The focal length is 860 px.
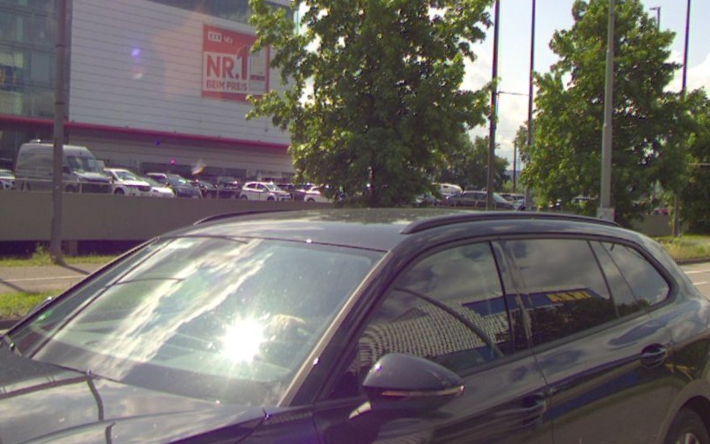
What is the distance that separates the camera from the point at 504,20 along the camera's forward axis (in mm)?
28987

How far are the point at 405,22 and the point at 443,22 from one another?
115cm

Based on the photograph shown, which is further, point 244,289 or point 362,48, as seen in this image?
point 362,48

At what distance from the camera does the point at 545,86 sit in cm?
3681

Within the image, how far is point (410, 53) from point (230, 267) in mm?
23595

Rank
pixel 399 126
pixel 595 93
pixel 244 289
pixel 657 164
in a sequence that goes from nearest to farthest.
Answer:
pixel 244 289, pixel 399 126, pixel 657 164, pixel 595 93

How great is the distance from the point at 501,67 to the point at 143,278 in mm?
26552

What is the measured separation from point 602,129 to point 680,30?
5021mm

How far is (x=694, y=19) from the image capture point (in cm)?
4190

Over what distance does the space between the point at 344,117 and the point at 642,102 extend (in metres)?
15.3

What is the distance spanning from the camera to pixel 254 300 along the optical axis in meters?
4.21

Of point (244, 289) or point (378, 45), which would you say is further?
point (378, 45)

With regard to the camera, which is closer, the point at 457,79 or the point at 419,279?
the point at 419,279

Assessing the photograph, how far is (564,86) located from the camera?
36.9 metres

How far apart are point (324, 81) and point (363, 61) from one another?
1441 millimetres

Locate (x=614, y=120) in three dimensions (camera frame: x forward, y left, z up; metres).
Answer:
(38.65, -10.54, 4.10)

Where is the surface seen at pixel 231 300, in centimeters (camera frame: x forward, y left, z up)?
(406, 59, -36)

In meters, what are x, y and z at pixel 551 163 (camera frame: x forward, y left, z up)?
(37.66, -7.87, 2.34)

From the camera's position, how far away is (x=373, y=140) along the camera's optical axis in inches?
922

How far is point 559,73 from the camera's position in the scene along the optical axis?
121 ft

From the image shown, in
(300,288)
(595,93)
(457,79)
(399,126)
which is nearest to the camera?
(300,288)

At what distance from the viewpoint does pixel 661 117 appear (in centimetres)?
3795

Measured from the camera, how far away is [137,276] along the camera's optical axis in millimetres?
3475
